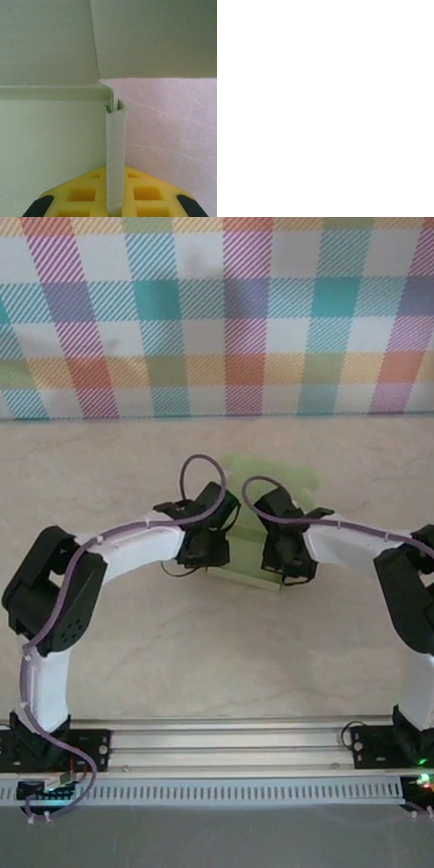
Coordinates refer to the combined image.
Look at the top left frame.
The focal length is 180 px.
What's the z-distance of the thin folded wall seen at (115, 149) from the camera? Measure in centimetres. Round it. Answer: 6 centimetres.
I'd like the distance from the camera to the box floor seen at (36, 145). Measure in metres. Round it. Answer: 0.10 metres.
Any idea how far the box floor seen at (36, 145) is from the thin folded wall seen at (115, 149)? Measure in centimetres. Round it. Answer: 6 centimetres.
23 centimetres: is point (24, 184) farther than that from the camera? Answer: No.
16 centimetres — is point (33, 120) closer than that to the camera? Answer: Yes.
